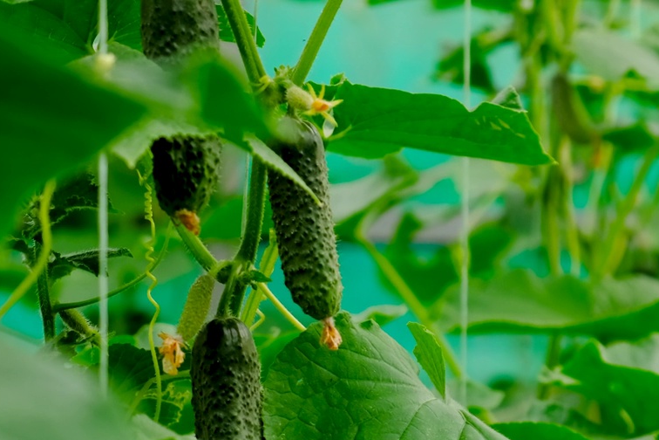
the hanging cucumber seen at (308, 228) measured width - 2.7 centimeters
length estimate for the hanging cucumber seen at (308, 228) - 10.9 centimeters
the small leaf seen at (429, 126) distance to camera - 78.3 centimeters
